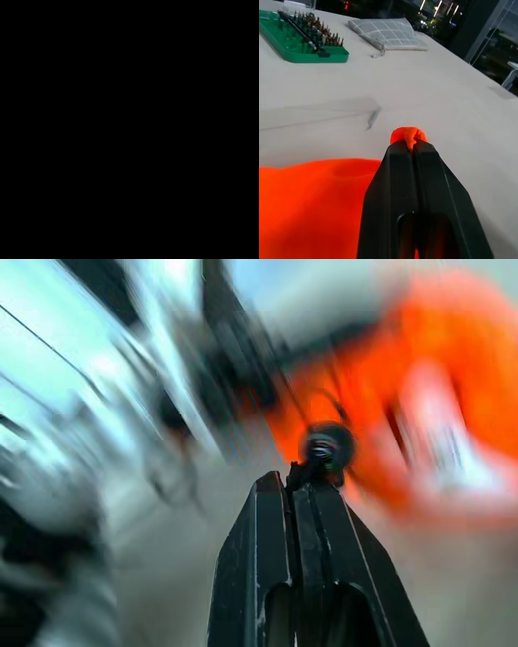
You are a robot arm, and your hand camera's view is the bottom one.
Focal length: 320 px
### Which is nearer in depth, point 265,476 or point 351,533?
Out of point 265,476 and point 351,533, closest to the camera is point 351,533.

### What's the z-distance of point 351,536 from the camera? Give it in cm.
In camera coordinates, point 351,536 has a depth of 6.5 cm.

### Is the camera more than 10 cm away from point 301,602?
no

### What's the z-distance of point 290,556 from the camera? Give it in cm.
From where the picture was taken, point 290,556 is about 6.2 cm away.

